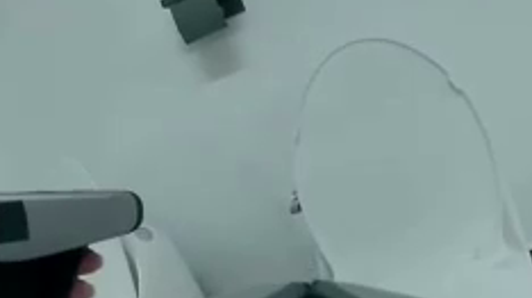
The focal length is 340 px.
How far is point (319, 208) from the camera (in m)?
0.61
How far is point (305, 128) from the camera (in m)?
0.62
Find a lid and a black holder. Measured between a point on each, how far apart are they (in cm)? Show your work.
Lid: at (389, 144), depth: about 57.6 cm
Black holder: at (201, 3), depth: about 78.7 cm
Difference in the image plane: about 51.0 cm
Depth difference = 78.7 - 57.6 = 21.1 cm
Straight-line distance = sqrt(difference in the image plane^2 + depth difference^2) = sqrt(51.0^2 + 21.1^2) = 55.2 cm
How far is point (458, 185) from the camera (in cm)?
54.3
